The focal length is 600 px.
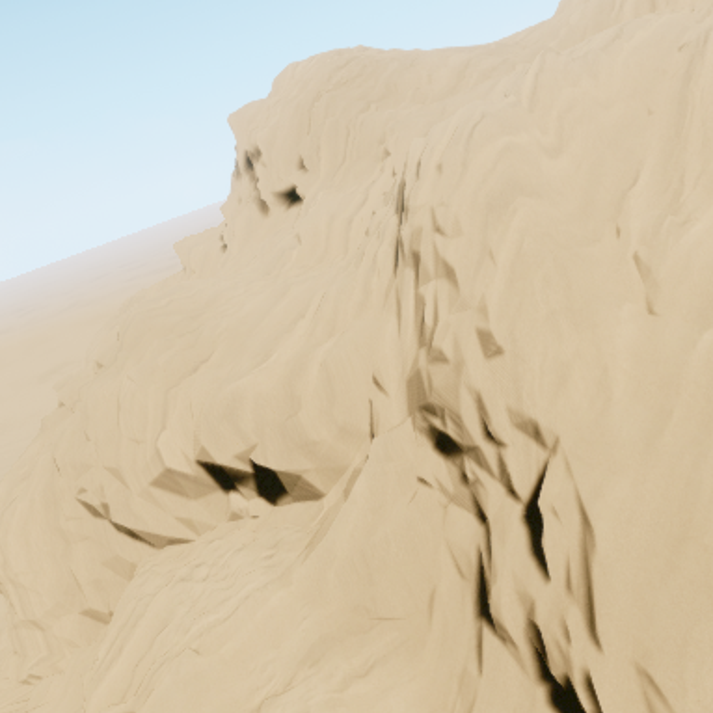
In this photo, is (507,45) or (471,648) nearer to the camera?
(471,648)

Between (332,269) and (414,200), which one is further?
(332,269)

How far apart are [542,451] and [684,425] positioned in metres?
2.55

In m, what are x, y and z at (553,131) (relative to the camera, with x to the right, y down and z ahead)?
(5.07, -5.86, 14.90)

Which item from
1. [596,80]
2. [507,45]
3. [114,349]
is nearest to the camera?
[596,80]

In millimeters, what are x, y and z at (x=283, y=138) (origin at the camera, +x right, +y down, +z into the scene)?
(-3212, -9611, 24975)

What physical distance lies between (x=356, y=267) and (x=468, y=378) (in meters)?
5.70

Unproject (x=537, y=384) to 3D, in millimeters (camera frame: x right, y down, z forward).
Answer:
(3444, 457, 11721)

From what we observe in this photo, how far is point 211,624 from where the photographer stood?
48.9 feet

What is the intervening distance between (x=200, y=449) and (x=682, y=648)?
1114 centimetres

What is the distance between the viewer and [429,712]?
13402 mm

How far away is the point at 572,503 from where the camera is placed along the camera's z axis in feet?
37.0

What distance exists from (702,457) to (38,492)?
18.7 metres

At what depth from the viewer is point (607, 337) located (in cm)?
1226

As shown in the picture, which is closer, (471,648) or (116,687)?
(471,648)

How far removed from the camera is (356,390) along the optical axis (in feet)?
51.9

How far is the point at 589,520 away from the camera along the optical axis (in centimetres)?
1093

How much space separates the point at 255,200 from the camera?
87.6ft

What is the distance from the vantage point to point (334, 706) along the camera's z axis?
13046 millimetres

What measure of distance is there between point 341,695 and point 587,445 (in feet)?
23.9

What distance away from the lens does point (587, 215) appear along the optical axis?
47.0 ft

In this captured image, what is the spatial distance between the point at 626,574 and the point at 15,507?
18175 millimetres

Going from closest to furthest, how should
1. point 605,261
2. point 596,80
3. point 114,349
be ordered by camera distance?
point 605,261 → point 596,80 → point 114,349
